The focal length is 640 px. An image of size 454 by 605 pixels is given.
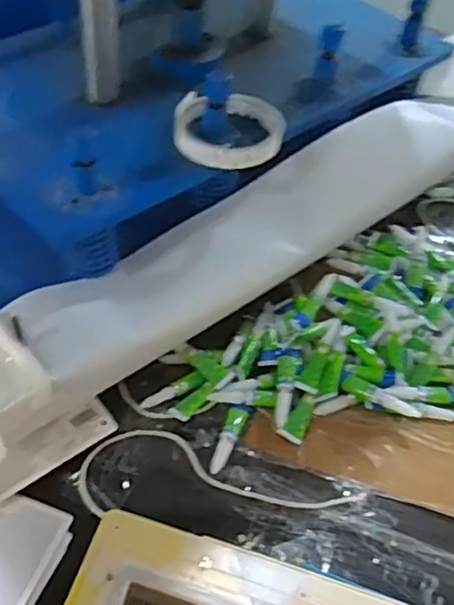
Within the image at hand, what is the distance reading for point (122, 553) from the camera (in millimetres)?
424

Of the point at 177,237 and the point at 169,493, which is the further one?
the point at 177,237

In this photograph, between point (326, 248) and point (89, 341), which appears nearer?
point (89, 341)

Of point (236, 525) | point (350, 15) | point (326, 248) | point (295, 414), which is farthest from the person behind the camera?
point (350, 15)

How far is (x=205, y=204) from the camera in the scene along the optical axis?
0.595 m

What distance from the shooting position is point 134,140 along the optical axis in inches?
22.32

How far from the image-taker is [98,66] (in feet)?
1.879

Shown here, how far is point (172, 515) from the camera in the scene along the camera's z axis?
494 mm

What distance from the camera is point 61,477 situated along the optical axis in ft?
1.612

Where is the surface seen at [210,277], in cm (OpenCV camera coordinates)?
(-1.6, -2.0, 56.0)

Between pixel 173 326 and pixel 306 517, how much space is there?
0.611ft

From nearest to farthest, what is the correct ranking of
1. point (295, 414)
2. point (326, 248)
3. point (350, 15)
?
point (295, 414) → point (326, 248) → point (350, 15)

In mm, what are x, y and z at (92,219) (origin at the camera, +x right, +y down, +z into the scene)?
(-105, -62, 497)

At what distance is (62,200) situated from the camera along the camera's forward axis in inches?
19.35

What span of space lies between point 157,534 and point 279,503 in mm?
112

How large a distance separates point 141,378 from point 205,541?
175 millimetres

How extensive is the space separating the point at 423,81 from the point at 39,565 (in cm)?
62.7

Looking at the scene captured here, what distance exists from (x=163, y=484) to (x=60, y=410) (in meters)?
0.103

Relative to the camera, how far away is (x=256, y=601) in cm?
40.9

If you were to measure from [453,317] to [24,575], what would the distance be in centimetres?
43.5

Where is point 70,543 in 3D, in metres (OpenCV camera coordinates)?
(-0.118, 0.183, 0.461)

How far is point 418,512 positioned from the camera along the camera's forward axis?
508 millimetres
